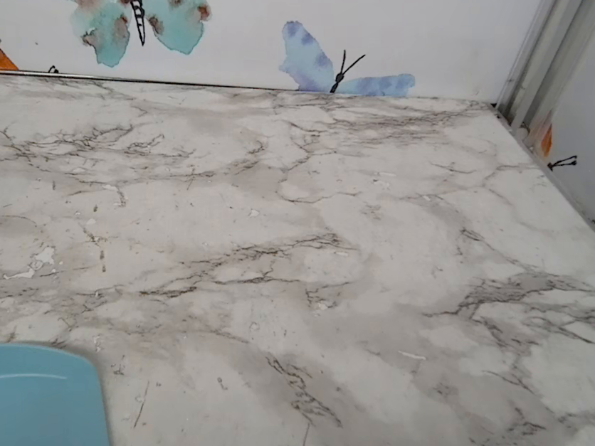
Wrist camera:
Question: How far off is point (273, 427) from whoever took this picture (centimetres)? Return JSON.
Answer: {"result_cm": 21.0}

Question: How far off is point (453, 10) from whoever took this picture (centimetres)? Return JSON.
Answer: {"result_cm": 44.8}

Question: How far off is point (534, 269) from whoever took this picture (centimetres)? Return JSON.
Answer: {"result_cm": 32.4}

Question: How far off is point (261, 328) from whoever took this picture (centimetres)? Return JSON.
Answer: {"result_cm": 24.8}

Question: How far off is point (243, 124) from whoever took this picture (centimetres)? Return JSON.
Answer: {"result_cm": 40.0}

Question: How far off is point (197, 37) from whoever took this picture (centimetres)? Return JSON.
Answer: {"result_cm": 42.9}

